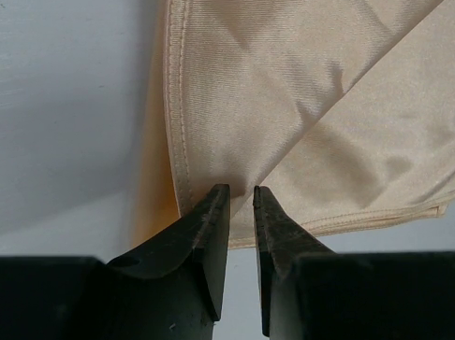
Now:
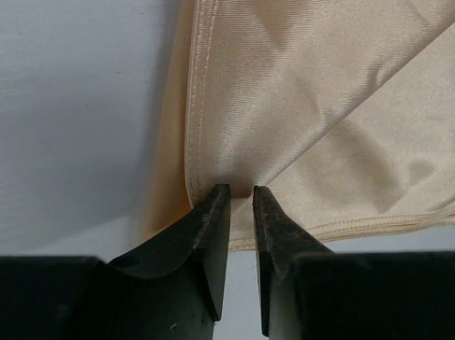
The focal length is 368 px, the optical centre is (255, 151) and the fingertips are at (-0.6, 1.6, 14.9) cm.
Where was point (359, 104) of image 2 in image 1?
[331, 106]
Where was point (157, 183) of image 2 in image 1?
[143, 183]
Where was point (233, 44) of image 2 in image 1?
[205, 54]
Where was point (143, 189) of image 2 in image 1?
[130, 189]
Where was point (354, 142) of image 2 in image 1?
[329, 142]
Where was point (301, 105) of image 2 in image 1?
[279, 108]
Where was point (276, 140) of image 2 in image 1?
[261, 142]
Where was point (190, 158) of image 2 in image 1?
[175, 160]
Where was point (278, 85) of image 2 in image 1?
[255, 90]
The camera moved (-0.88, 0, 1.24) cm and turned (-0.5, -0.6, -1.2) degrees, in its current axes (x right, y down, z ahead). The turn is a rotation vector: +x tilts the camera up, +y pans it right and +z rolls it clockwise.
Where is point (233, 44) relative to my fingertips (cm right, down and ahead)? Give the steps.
Same point in image 1: (205, 54)
Lens distortion: small
Corrected for the turn = (205, 54) rotated by (0.5, 0.6, 1.2) degrees = (211, 50)
Shift in x = 211 - 233 = -22 px
Pixels from centre = 211 - 255 = -44 px
Depth = (focal length × move right - pixels from centre × move ahead) / shift = (368 × (-0.88) - (-44) × 1.24) / (-22) = (-323.84 - (-54.56)) / (-22) = -269.28 / (-22) = 12.2 cm
Right of the camera = (x - centre x) × depth / focal length = (233 - 255) × 12.2 / 368 = -0.7 cm
Down from the camera = (y - centre y) × depth / focal length = (44 - 151) × 12.2 / 368 = -3.5 cm
From the fingertips = (right, down, depth) - fingertips = (-0.7, -3.5, 12.2) - (-0.6, 1.6, 14.9) = (-0.1, -5.1, -2.7) cm
If I closed now, would that point be between the fingertips? no
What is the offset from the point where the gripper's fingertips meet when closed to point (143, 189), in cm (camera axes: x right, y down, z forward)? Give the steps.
Same point in image 1: (130, 189)
Lens distortion: small
Corrected for the turn = (130, 189) rotated by (0.5, 0.6, 1.2) degrees = (134, 183)
Shift in x = 134 - 143 = -9 px, too small to triangulate
Estimated depth ≈ 14.6 cm
Right of the camera = (x - centre x) × depth / focal length = (143 - 255) × 14.6 / 368 = -4.4 cm
Down from the camera = (y - centre y) × depth / focal length = (189 - 151) × 14.6 / 368 = 1.5 cm
From the fingertips = (right, down, depth) - fingertips = (-4.4, 1.5, 14.6) - (-0.6, 1.6, 14.9) = (-3.8, -0.1, -0.3) cm
If I closed now, would that point be between the fingertips? maybe
